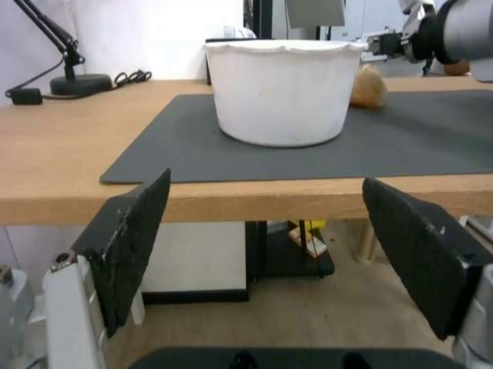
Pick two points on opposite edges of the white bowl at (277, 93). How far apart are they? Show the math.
Physical size ~ 18.7 cm
Edge pixels: (213, 93), (350, 93)
Size in the image = 350 - 213 = 137 px
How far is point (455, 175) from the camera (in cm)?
28.9
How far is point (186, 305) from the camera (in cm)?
116.5
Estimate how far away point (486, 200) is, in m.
0.269
